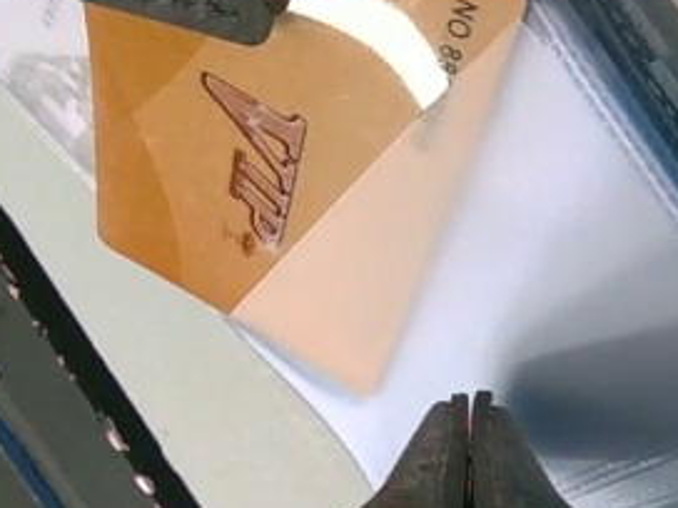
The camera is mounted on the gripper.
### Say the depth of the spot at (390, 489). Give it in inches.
Estimated at 4.2in.

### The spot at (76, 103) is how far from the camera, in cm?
The spot at (76, 103) sits about 17.7cm away.

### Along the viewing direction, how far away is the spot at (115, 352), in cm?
The depth is 25.0cm.

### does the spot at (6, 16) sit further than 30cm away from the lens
no

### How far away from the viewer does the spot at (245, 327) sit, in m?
It's roughly 0.186m from the lens.

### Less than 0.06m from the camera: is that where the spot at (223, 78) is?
no

